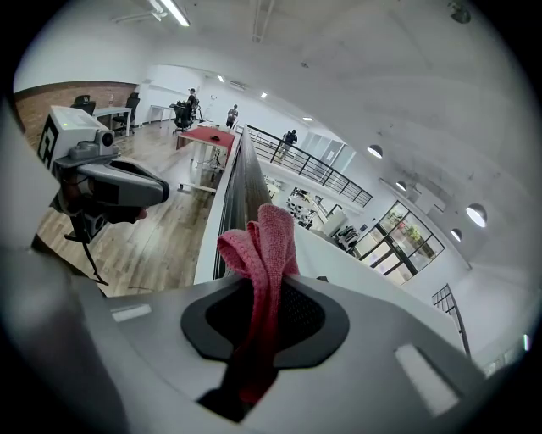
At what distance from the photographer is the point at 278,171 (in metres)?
4.28

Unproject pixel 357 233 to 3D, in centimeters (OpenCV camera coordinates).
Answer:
(446.1, 114.3, 580.6)

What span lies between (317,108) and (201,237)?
4378 millimetres

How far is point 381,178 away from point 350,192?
1.81m

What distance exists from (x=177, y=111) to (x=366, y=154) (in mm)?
6788

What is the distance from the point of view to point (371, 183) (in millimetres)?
5041

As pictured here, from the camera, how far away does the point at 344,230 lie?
6463 mm

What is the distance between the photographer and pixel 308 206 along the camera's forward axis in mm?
5702

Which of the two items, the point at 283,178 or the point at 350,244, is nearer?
the point at 283,178

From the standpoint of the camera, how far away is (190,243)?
99.3cm

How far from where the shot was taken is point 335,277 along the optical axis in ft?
4.26

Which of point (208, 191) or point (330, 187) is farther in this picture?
point (330, 187)

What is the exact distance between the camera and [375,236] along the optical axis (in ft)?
16.94

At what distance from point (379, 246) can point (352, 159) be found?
4.19 meters

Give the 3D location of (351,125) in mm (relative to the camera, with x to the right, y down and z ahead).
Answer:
(2514, -2714, 3190)

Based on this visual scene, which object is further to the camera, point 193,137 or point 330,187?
point 330,187

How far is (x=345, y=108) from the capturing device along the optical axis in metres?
2.70

